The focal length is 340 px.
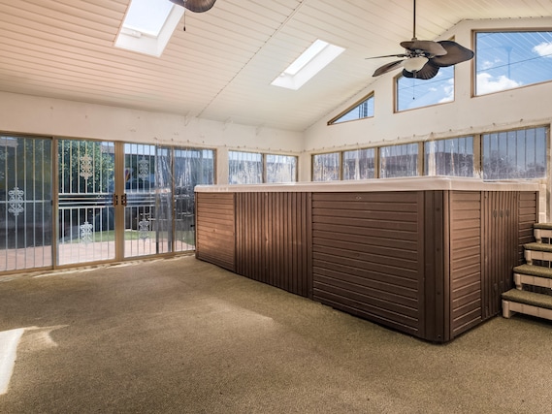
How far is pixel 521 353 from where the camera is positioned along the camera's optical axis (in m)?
2.25

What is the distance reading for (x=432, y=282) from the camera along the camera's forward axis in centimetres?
235

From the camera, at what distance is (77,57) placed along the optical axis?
3993 millimetres

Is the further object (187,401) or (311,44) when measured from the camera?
(311,44)

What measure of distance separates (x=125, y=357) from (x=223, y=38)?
149 inches

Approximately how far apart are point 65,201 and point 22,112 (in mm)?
1281

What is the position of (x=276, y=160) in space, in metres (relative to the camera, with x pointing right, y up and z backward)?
(0.00, 1.01, -7.30)

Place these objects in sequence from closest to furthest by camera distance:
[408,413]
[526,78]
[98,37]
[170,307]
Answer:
[408,413], [170,307], [98,37], [526,78]

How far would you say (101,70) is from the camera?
14.1 feet

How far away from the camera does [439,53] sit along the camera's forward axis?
3261 millimetres

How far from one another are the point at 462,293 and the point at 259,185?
2.36 meters

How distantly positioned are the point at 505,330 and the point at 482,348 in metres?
0.50

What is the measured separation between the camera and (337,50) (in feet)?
17.2

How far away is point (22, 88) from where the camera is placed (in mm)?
4363

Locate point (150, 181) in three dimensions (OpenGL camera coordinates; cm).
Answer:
(-209, 42, -561)

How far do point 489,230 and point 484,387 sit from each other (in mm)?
1397

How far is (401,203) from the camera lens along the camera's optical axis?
250 cm

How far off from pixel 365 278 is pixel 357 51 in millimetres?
3893

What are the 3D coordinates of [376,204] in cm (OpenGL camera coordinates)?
(80, 2, -267)

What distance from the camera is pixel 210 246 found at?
5.14 m

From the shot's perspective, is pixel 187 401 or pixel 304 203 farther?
pixel 304 203

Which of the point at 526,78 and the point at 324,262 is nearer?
the point at 324,262

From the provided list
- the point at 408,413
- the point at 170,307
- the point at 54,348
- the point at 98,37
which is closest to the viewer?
the point at 408,413
